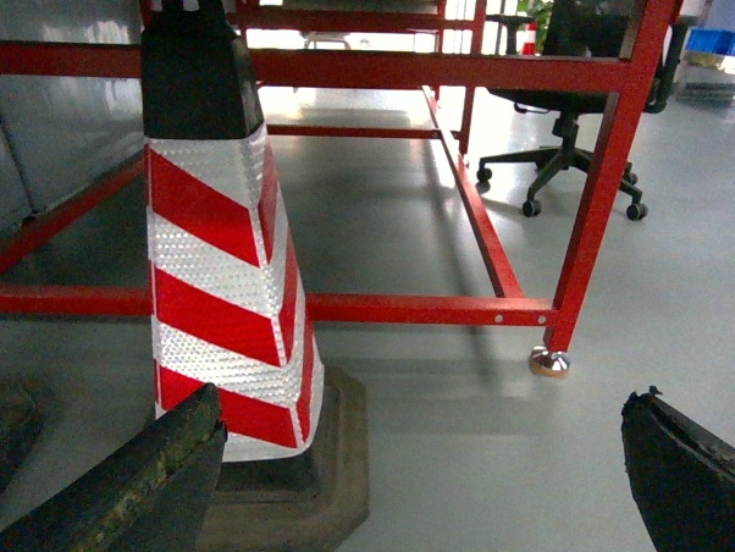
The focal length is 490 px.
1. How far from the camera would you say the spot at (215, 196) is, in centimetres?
51.3 cm
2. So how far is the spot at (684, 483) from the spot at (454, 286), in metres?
1.173 m
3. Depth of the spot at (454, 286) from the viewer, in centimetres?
124.0 cm
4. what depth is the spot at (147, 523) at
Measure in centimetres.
7.3 cm
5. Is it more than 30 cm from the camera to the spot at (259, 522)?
Yes
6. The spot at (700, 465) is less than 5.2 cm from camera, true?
No
